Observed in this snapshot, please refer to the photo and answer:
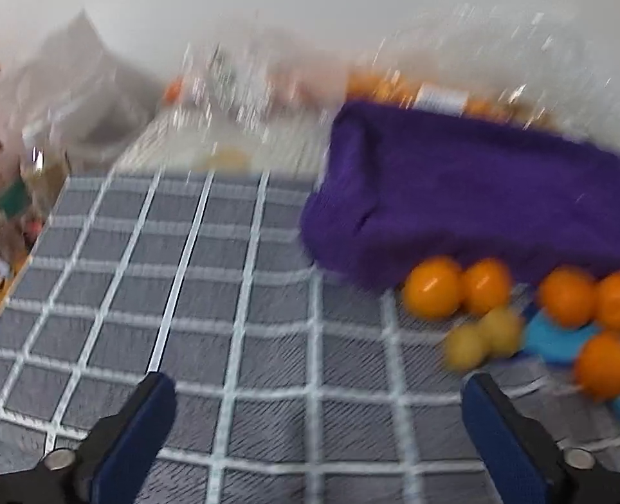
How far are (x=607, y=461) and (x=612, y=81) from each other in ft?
1.560

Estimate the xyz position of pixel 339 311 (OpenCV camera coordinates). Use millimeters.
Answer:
(17, 33, 219)

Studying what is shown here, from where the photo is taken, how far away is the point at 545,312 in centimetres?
21.4

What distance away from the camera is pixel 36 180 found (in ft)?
1.191

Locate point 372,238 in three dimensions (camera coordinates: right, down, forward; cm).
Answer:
(3.4, -0.7, 21.3)

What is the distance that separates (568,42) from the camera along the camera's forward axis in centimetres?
40.6

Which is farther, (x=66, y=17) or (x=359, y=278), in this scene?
(x=66, y=17)

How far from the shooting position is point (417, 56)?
0.425m

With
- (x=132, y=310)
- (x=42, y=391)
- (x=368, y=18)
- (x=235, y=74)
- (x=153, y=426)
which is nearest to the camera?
(x=153, y=426)

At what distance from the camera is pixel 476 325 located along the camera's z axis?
19.8 cm

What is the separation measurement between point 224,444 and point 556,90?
0.527m

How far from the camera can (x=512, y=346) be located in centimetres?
19.0

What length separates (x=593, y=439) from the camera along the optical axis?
0.505 ft

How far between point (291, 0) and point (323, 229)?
408mm

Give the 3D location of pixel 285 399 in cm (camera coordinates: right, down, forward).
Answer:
(-1.2, 6.9, 17.7)

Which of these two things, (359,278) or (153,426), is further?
(359,278)

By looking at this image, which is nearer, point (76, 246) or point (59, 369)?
point (59, 369)

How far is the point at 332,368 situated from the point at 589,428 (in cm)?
14.9

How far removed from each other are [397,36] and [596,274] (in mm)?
349

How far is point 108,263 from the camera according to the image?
23.9cm

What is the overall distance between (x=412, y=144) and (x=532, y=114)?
0.182 m

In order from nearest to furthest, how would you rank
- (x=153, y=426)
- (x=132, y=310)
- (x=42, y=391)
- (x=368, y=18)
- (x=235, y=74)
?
(x=153, y=426) → (x=42, y=391) → (x=132, y=310) → (x=235, y=74) → (x=368, y=18)

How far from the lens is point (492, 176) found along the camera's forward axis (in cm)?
33.6
